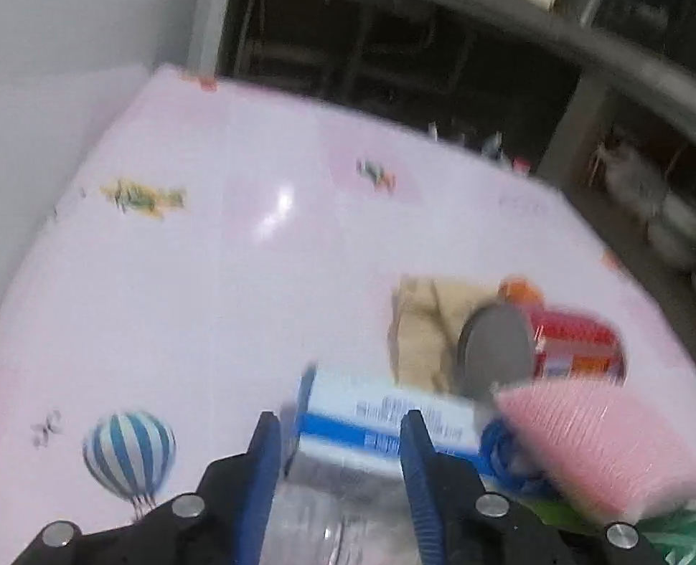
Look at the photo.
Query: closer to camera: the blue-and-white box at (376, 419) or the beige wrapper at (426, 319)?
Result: blue-and-white box
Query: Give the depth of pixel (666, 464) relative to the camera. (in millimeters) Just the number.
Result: 133
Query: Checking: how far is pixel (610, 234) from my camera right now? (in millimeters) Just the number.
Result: 956
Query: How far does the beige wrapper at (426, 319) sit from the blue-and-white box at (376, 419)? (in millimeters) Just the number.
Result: 95
